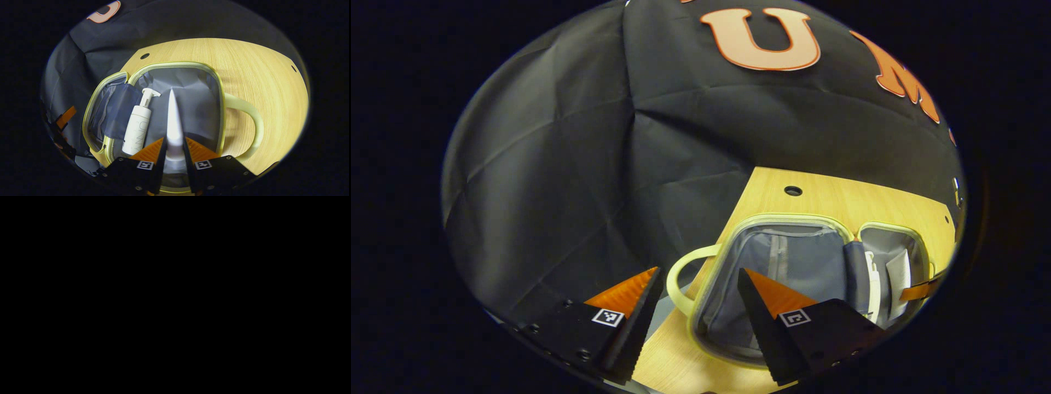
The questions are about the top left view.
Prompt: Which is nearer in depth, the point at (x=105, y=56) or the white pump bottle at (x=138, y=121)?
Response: white pump bottle at (x=138, y=121)

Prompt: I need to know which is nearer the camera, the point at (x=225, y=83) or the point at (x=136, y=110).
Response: point at (x=136, y=110)

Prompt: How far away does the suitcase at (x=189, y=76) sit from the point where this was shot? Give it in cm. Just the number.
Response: 21.8

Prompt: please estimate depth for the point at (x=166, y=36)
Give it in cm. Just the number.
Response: 40.4

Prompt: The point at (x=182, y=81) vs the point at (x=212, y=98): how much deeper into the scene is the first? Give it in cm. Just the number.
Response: 3.6

